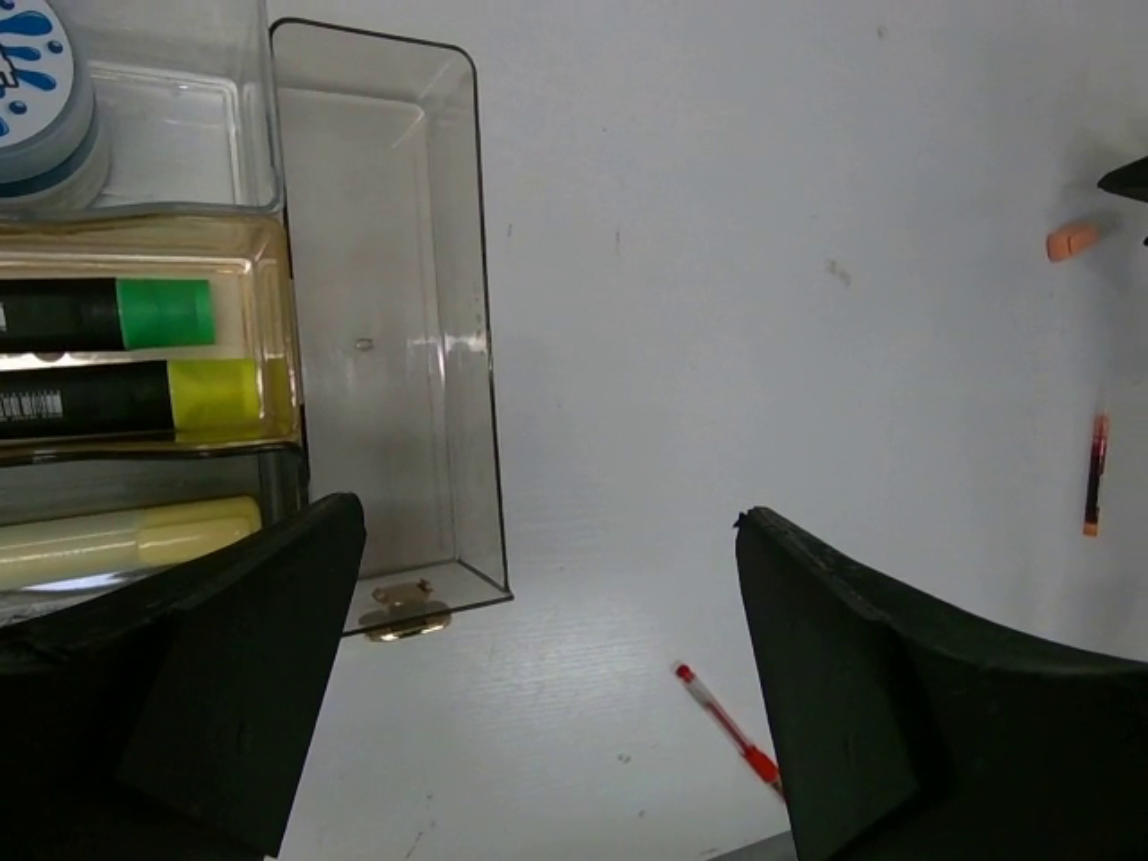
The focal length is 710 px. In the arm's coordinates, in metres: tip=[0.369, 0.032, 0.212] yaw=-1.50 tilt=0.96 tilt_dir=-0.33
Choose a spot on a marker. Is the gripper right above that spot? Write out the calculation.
Marker: pixel (49, 314)
Spot straight below the gripper: (352, 460)
Offset right in the image ≈ -0.112 m
Offset up in the image ≈ 0.056 m
Image right, in the arm's axes = (cos(yaw), sin(yaw)) = (cos(-1.50), sin(-1.50)) = (0.071, -0.997)
Image up, in the arm's axes = (-sin(yaw), cos(yaw)) = (0.997, 0.071)
Move = offset right * image right + offset up * image up = -0.112 * (0.071, -0.997) + 0.056 * (0.997, 0.071) = (0.048, 0.116) m
Goal = tip + move = (0.369, 0.032) + (0.048, 0.116) = (0.417, 0.148) m
Length of the move = sqrt(0.048^2 + 0.116^2) = 0.126 m
Lined up (within 0.02 m)? 0.126 >= 0.02, so no
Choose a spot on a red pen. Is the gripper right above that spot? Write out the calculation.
Red pen: pixel (739, 743)
Spot straight below the gripper: (352, 460)
Offset right in the image ≈ 0.245 m
Offset up in the image ≈ -0.189 m
Image right, in the arm's axes = (cos(yaw), sin(yaw)) = (cos(-1.50), sin(-1.50)) = (0.071, -0.997)
Image up, in the arm's axes = (-sin(yaw), cos(yaw)) = (0.997, 0.071)
Move = offset right * image right + offset up * image up = 0.245 * (0.071, -0.997) + (-0.189) * (0.997, 0.071) = (-0.171, -0.258) m
Goal = tip + move = (0.369, 0.032) + (-0.171, -0.258) = (0.198, -0.226) m
Length of the move = sqrt((-0.171)^2 + (-0.258)^2) = 0.310 m
Lined up (within 0.02 m)? 0.310 >= 0.02, so no
